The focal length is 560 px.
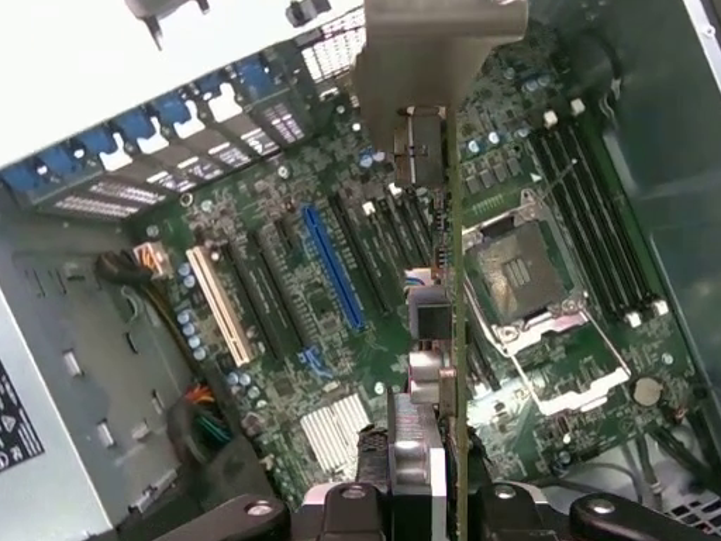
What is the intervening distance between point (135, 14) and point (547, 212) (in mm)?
327

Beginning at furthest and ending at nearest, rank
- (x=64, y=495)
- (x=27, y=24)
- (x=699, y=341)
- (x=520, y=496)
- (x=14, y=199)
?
(x=27, y=24) > (x=699, y=341) > (x=14, y=199) > (x=64, y=495) > (x=520, y=496)

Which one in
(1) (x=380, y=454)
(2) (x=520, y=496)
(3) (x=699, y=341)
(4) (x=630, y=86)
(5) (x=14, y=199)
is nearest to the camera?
(2) (x=520, y=496)

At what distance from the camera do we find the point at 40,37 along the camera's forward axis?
1.366 ft

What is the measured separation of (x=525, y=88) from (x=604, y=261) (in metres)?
0.13

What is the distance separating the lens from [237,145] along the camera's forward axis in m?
0.34

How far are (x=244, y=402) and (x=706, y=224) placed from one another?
12.37 inches

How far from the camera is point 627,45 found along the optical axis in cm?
30.1

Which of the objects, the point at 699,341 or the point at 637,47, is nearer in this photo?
the point at 637,47

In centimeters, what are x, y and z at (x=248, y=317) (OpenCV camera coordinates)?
(-7.8, 3.3, 39.4)

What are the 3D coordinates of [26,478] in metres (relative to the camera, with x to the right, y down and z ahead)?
(-0.149, 0.093, 0.252)

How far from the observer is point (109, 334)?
0.32m

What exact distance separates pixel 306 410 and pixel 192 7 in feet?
0.99

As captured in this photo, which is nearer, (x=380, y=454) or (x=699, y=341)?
(x=380, y=454)

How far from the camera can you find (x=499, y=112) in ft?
1.25

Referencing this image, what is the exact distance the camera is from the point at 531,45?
1.246 feet

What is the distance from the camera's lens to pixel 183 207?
0.40 meters

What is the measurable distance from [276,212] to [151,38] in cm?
16.0

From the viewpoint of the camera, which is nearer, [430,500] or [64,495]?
[430,500]

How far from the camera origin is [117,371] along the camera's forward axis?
0.31 metres

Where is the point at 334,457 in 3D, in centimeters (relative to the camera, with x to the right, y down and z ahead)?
(-1.8, 13.1, 38.8)

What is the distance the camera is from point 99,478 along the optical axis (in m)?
0.26

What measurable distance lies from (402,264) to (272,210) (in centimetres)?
9.8
